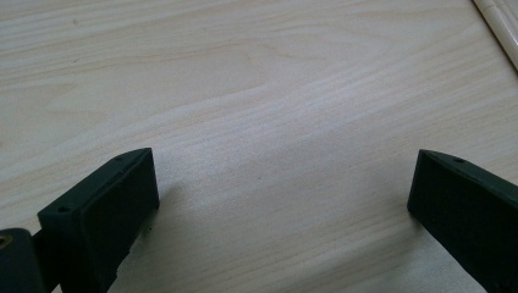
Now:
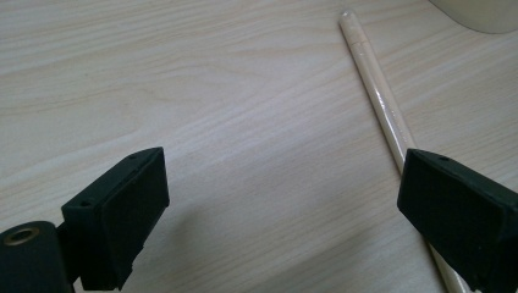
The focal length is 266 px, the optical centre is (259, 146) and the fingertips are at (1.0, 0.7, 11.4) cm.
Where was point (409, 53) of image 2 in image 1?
out of view
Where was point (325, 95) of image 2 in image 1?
[460, 60]
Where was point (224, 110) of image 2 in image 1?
[351, 69]
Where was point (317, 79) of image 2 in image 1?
[448, 44]
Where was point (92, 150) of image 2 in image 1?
[220, 101]
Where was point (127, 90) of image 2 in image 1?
[248, 46]
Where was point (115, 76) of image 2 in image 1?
[233, 31]
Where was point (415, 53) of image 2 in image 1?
out of view
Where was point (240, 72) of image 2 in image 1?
[363, 33]
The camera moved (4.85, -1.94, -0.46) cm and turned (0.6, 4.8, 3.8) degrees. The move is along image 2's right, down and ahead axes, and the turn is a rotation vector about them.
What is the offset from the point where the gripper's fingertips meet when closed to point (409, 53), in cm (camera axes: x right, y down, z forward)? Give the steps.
In image 1: out of view, so can't triangulate
Depth by eye ≈ 15.6 cm
Right of the camera ≈ 8.9 cm
Down from the camera ≈ -5.6 cm
From the fingertips = (right, down, depth) − fingertips = (8.9, -5.6, 15.6) − (1.0, 0.7, 11.4) = (7.9, -6.3, 4.2) cm
If I closed now, would that point be between the fingertips? no
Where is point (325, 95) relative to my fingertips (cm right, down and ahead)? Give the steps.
In image 1: (460, 60)
Lens distortion: small
Corrected for the turn = (460, 60) rotated by (-0.6, -4.8, -3.8) degrees = (421, 56)
Disparity in x = 421 − 325 = 96 px
Pixels from centre = 421 − 259 = 162 px
Depth = (focal length × move right − pixels from centre × move ahead) ÷ disparity = (266 × 4.85 − 162 × (-0.46)) ÷ 96 = (1290.1 − (-74.52)) ÷ 96 = 1364.62 ÷ 96 = 14.2 cm
Right of the camera = (x − centre x) × depth ÷ focal length = (325 − 259) × 14.2 ÷ 266 = 3.5 cm
Down from the camera = (y − centre y) × depth ÷ focal length = (95 − 146) × 14.2 ÷ 266 = -2.7 cm
From the fingertips = (right, down, depth) − fingertips = (3.5, -2.7, 14.2) − (1.0, 0.7, 11.4) = (2.5, -3.4, 2.8) cm
If I closed now, would that point be between the fingertips? no
